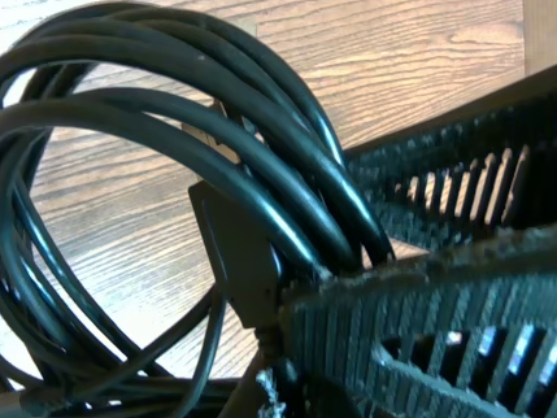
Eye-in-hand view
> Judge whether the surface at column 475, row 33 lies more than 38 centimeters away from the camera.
Yes.
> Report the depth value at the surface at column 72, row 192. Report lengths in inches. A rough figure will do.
11 inches.
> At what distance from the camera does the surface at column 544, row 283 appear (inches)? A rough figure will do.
2 inches.
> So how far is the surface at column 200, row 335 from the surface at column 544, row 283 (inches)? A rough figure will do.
13 inches.
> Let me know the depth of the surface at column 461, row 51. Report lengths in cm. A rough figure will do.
59 centimeters.
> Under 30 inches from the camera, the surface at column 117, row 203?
Yes.
